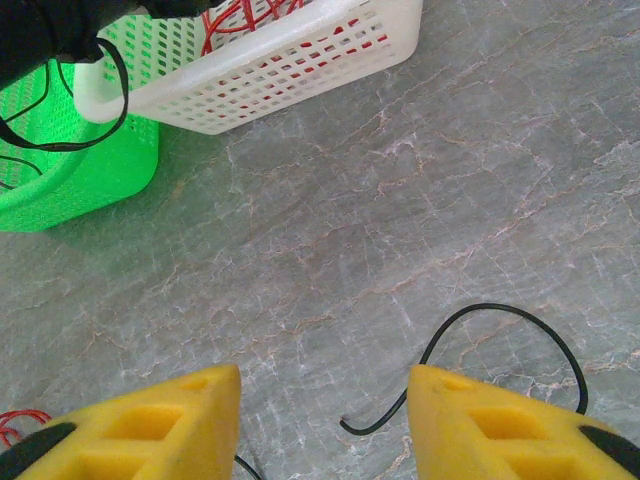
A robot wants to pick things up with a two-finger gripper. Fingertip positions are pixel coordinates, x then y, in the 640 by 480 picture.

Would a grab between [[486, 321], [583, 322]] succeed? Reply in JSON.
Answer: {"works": false, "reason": "slips"}

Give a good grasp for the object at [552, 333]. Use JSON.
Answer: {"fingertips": [[523, 342], [552, 305]]}

